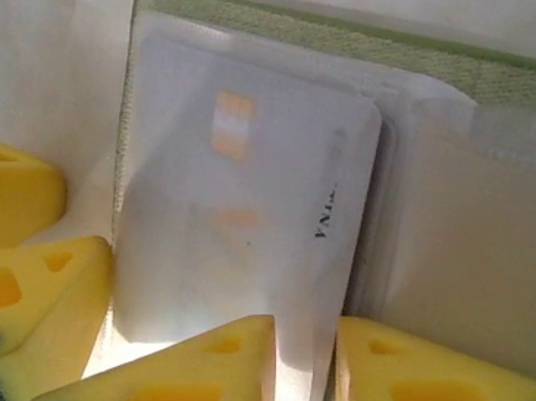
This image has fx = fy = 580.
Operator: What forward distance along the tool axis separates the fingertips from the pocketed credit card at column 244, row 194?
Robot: 1 inch
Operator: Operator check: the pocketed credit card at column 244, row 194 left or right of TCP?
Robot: left
